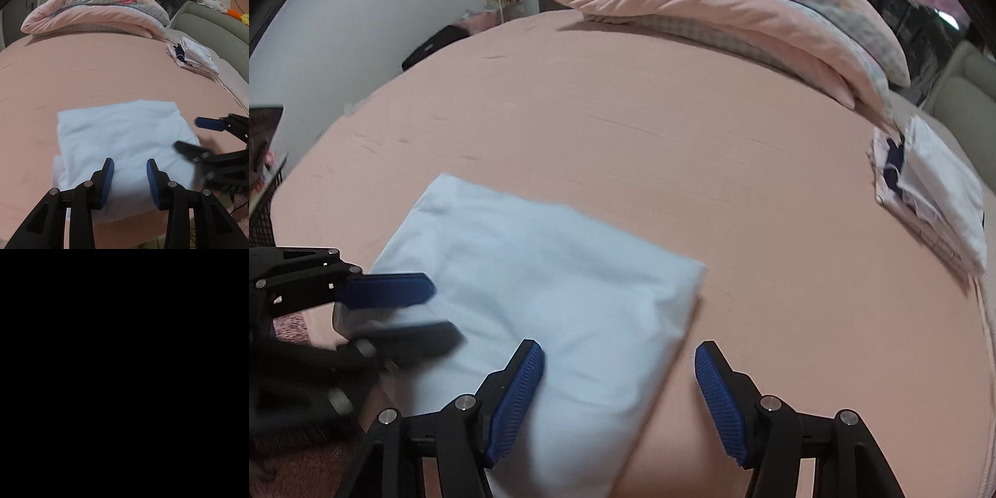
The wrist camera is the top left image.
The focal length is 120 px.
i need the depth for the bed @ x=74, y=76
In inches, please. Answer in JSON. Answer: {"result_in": 10.7}
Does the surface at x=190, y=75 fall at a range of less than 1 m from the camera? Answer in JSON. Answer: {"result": true}
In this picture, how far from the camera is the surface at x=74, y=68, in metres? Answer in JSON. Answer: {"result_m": 0.294}
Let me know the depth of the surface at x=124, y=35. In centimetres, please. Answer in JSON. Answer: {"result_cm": 55.8}
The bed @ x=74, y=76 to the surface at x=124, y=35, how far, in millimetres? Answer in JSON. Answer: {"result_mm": 512}
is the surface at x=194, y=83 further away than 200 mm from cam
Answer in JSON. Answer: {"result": true}
